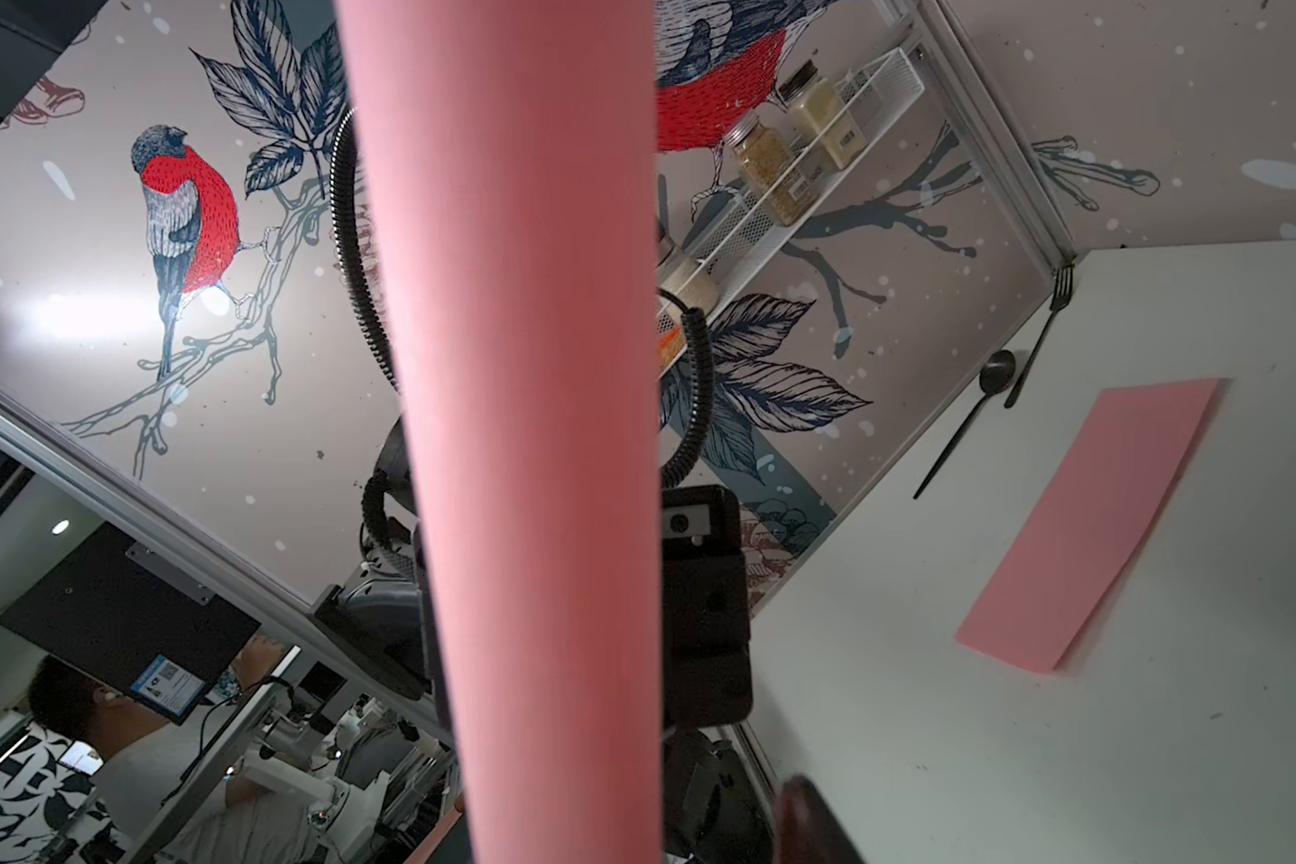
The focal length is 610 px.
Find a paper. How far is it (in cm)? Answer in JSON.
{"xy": [1082, 532], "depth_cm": 54.8}
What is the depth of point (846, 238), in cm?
80.5
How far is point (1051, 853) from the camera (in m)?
0.414
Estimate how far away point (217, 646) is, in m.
0.833
